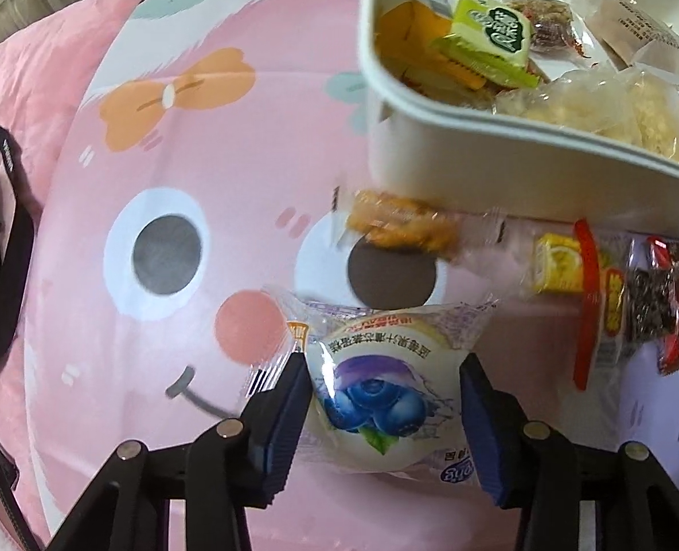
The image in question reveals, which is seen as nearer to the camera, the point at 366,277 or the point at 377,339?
the point at 377,339

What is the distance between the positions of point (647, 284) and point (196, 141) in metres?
0.255

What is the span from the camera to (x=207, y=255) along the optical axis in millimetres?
162

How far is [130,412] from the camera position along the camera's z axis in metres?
0.150

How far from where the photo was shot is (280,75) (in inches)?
7.04

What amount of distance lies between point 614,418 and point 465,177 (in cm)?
16.2

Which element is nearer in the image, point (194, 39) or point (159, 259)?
point (159, 259)

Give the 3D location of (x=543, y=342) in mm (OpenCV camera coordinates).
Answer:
(100, 34, 151)

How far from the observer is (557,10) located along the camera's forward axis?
156mm

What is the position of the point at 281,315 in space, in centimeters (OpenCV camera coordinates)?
(-2.6, 1.8, 15.7)

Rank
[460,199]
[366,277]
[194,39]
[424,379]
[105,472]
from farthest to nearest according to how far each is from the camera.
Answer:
1. [194,39]
2. [366,277]
3. [460,199]
4. [424,379]
5. [105,472]

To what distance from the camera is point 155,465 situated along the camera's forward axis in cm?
7.0

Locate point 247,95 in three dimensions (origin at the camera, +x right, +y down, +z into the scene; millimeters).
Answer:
(-54, -101, 177)

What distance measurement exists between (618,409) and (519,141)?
6.63 inches

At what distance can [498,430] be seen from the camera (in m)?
0.074

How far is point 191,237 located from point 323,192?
0.227ft

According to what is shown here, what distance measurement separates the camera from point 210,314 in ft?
0.517

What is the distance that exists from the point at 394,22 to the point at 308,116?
67mm

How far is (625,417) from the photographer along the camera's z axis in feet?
0.464

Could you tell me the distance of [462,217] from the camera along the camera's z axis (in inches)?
5.74

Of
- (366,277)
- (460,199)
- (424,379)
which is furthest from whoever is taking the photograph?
(366,277)

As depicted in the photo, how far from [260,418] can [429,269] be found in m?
0.104

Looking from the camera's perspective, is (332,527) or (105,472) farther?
(332,527)
